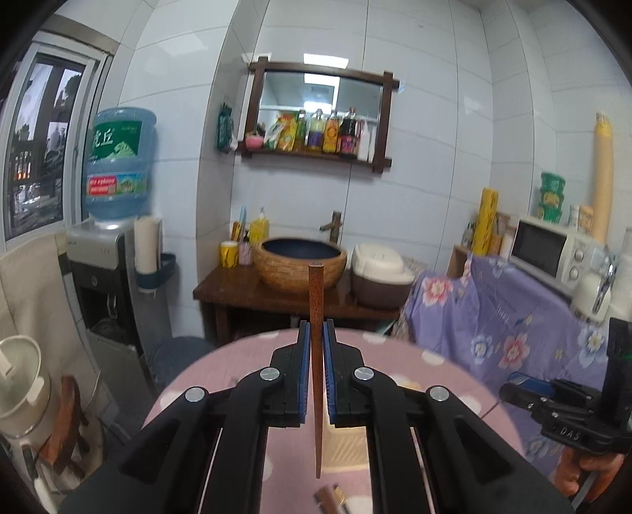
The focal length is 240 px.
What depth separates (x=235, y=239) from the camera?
1164 mm

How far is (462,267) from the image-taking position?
119.6 cm

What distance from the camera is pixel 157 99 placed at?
0.630 metres

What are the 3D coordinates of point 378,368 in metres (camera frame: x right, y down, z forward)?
(0.154, 0.259, 0.558)

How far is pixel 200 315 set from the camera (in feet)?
3.051

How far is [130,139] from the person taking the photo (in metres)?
0.521

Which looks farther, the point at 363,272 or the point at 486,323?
the point at 486,323

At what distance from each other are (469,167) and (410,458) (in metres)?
1.528

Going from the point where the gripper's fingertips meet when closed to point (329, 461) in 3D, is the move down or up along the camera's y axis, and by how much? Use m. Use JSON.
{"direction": "down", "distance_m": 0.261}

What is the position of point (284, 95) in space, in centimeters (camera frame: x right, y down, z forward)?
(-16.3, -87.1, 101.3)

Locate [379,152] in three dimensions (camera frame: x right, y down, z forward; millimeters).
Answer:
(310, -561, 1082)

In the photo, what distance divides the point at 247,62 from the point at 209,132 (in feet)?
1.859

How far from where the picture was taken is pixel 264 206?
3.902ft

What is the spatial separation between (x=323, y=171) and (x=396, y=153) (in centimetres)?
40.0

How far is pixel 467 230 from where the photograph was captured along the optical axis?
1.224 m

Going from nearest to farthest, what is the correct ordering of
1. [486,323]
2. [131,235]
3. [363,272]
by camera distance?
[131,235] → [363,272] → [486,323]

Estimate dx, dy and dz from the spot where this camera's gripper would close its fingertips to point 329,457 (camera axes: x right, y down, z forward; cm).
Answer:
(1.8, 24.3, 14.0)

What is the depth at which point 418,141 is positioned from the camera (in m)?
1.094

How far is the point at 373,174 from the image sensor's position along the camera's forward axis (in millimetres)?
1155

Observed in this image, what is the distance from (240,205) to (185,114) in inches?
22.58

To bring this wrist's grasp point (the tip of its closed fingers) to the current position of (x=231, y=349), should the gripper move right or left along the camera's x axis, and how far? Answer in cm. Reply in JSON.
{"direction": "left", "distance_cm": 21.6}

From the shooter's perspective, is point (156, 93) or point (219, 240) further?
point (219, 240)

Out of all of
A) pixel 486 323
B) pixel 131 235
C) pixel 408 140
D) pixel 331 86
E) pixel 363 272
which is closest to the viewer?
pixel 131 235

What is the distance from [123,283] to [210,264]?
0.433 meters

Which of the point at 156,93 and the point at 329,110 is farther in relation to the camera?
the point at 329,110

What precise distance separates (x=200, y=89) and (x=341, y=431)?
3.414 ft

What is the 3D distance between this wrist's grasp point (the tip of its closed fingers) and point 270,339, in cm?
54.3
